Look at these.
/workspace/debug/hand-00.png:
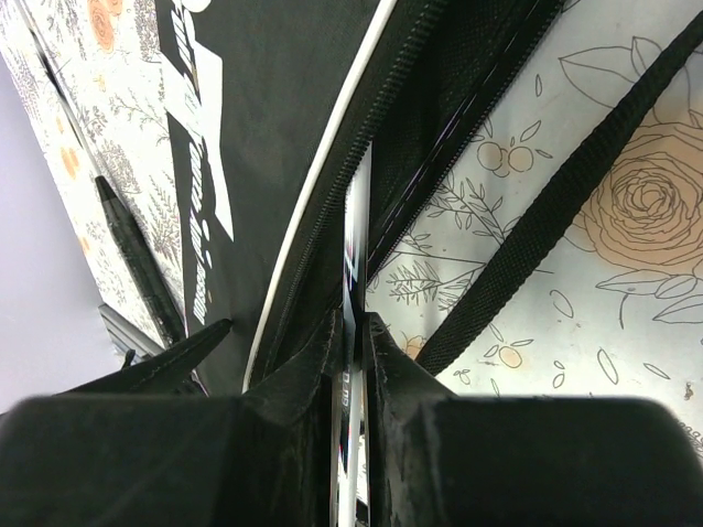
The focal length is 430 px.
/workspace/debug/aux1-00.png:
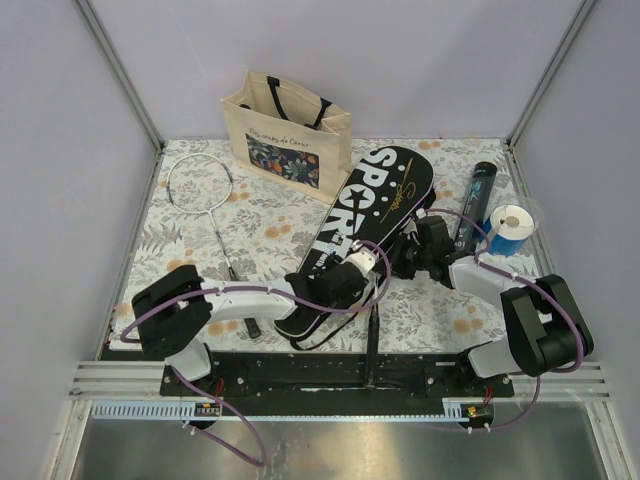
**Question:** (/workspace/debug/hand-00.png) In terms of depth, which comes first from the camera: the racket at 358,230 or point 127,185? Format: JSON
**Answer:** {"answer": "racket at 358,230"}

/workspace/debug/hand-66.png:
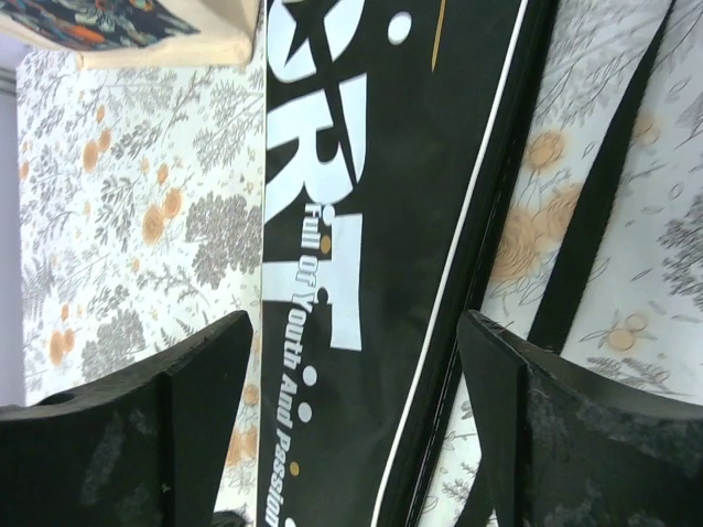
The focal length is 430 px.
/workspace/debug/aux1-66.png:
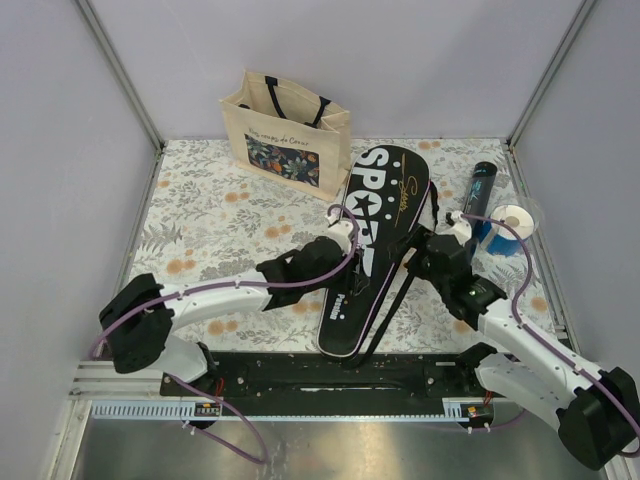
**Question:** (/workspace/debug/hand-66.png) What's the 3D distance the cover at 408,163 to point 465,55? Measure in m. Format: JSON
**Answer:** {"answer_m": 0.065}

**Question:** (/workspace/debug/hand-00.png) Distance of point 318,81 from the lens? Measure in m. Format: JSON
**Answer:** {"answer_m": 0.117}

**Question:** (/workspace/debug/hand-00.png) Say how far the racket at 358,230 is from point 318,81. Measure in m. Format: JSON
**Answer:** {"answer_m": 0.042}

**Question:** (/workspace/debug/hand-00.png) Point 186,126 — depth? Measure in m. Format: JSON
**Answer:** {"answer_m": 0.227}

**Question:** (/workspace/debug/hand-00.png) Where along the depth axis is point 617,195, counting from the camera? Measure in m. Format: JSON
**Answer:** {"answer_m": 0.118}

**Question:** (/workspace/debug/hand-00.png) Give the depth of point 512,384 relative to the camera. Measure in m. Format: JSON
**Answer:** {"answer_m": 0.169}

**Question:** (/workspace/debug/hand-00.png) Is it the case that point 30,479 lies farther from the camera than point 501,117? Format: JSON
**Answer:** {"answer": false}

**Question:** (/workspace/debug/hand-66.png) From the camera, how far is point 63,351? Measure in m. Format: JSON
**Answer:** {"answer_m": 0.574}

